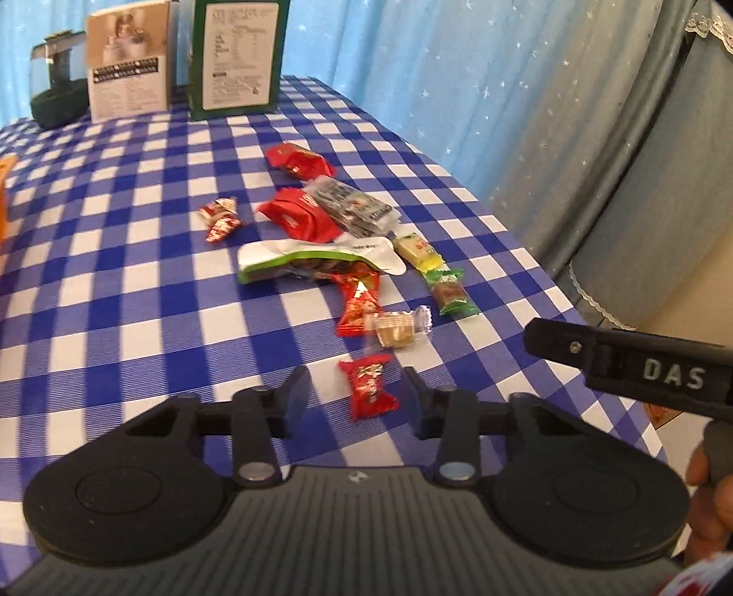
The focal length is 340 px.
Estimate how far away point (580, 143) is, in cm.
83.1
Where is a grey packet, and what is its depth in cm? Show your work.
Location: (352, 206)
Edge pixels: (304, 185), (392, 231)
Apparent span = √((392 − 304)² + (231 − 185)²) = 99 px
Physical span ≈ 8.7 cm
Depth = focal length × physical span ÷ apparent span = 340 × 8.7 ÷ 99 = 29.9 cm
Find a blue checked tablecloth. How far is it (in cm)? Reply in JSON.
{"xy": [137, 284], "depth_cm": 20.7}
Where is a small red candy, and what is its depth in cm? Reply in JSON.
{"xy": [369, 385], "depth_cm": 17.8}
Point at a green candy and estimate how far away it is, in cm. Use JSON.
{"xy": [451, 291], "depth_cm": 24.4}
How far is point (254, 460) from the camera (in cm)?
6.3
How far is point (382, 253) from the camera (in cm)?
23.4
